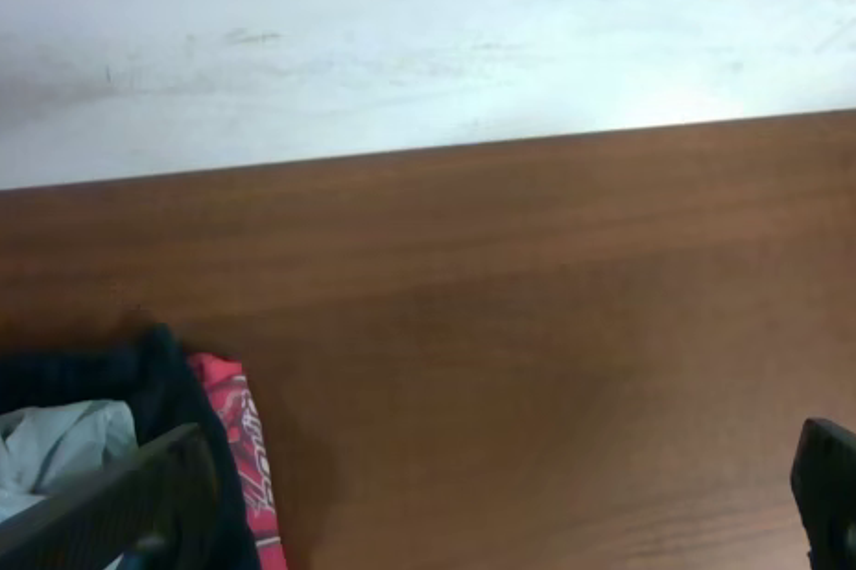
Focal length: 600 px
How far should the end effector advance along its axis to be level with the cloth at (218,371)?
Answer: Roughly 0.305 m.
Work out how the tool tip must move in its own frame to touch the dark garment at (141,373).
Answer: Left: 0.274 m, down: 0.210 m, forward: 0.283 m.
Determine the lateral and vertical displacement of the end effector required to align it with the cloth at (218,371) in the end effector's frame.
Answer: Left: 0.228 m, down: 0.225 m.
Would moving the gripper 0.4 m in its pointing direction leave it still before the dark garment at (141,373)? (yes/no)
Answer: No.
